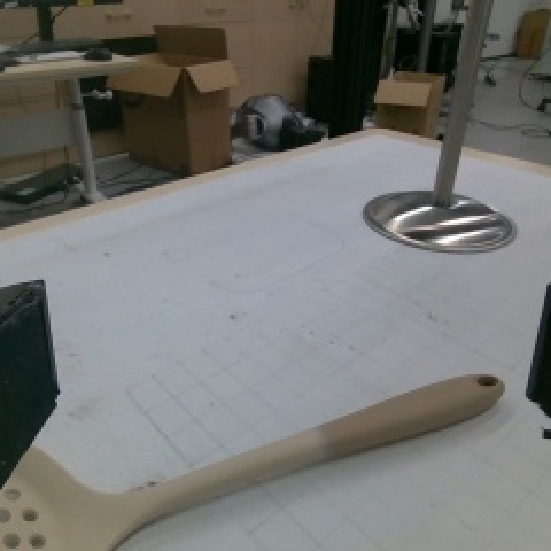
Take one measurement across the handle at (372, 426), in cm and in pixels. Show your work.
True size: about 20.6 cm
Edge pixels: (142, 504), (501, 384)
Size in pixels = sqrt((501 - 142)^2 + (504 - 384)^2) = 379 px
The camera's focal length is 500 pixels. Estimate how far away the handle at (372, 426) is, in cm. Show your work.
Distance = focal length * true size / size in pixels = 500 * 20.6 / 379 = 27.2 cm
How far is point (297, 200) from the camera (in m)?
0.560
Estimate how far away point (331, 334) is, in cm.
35.1
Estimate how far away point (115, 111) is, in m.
2.718
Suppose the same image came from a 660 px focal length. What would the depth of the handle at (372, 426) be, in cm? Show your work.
Distance = focal length * true size / size in pixels = 660 * 20.6 / 379 = 35.9 cm
